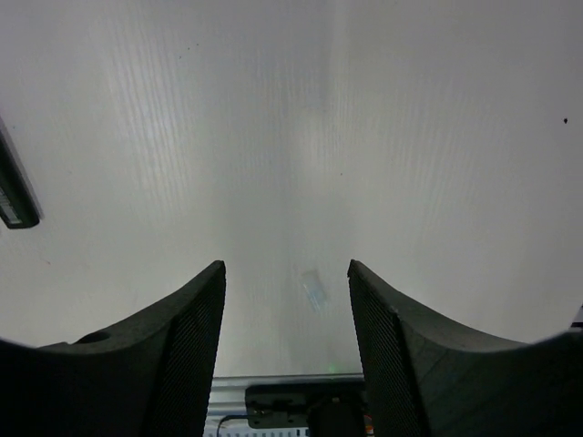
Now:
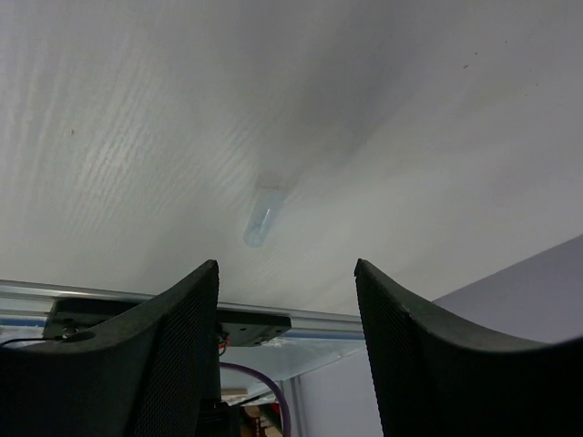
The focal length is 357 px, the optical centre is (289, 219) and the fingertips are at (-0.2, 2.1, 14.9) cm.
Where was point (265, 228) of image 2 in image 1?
[318, 297]
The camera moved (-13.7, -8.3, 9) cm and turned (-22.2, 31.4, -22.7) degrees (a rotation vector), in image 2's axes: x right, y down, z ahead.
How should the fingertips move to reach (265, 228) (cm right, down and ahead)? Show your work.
Match in image 1: (318, 297)
Lens distortion: small
With the camera's turn undone = (318, 297) rotated by (22.2, -31.4, 22.7) degrees = (104, 120)
Parallax in x = 104 − 265 = -161 px
Pixels from centre = 104 − 289 = -185 px
Depth = (focal length × move right − pixels from centre × move ahead) / parallax = (357 × (-13.7) − (-185) × 9) / (-161) = (-4890.9 − (-1665)) / (-161) = -3225.9 / (-161) = 20.0 cm
Right of the camera = (x − centre x) × depth / focal length = (265 − 289) × 20.0 / 357 = -1.3 cm
Down from the camera = (y − centre y) × depth / focal length = (228 − 219) × 20.0 / 357 = 0.5 cm
Offset = (right, down, depth) − fingertips = (-1.3, 0.5, 20.0) − (-0.2, 2.1, 14.9) = (-1.1, -1.6, 5.1) cm
If I closed now, would that point be between the fingertips? no
